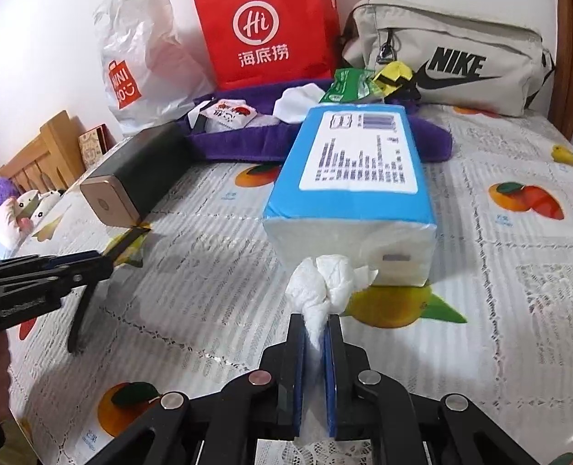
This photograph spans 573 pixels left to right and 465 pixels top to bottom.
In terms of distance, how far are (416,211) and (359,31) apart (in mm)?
407

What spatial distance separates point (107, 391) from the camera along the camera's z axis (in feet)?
0.460

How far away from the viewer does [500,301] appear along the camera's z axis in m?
0.131

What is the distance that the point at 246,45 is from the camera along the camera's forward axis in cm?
41.8

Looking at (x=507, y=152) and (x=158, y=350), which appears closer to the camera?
(x=158, y=350)

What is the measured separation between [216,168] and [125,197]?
111 millimetres

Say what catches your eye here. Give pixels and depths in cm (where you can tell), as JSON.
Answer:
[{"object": "wooden headboard", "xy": [562, 31]}, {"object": "crumpled white tissue", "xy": [324, 284], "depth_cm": 13.0}, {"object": "blue tissue pack", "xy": [349, 178], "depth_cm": 14.9}, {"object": "beige Nike pouch", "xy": [445, 59], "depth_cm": 31.4}]

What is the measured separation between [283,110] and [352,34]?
226 mm

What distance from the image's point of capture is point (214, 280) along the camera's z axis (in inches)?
7.60

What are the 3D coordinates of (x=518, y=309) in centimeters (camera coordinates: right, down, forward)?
(14.0, 4.5, 12.3)

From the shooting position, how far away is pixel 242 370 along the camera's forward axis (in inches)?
5.53

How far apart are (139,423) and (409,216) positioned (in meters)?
0.133

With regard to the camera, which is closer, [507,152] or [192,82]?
[507,152]

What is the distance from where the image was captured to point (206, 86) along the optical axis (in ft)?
1.651

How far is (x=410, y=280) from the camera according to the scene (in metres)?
0.151

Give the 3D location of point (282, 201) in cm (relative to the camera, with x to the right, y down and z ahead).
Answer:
(-0.2, -1.6, 14.9)

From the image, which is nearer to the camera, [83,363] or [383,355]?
[383,355]

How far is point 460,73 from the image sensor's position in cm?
31.6
